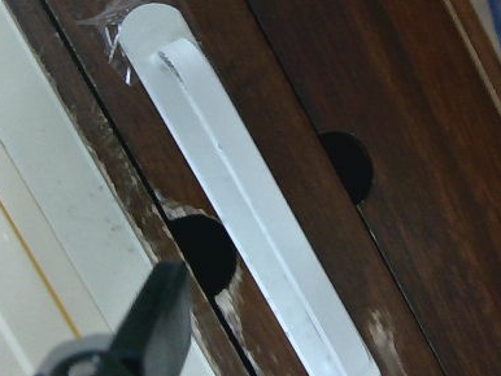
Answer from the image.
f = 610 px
Query: How far must I push the gripper forward so the fingertips line up with the drawer at pixel (419, 52)?
(A) 7.8 centimeters (B) 3.7 centimeters (C) 16.5 centimeters
Result: (C)
Query: Would lining up on the drawer at pixel (419, 52) mean heading right?
(A) Yes (B) No
Result: (A)
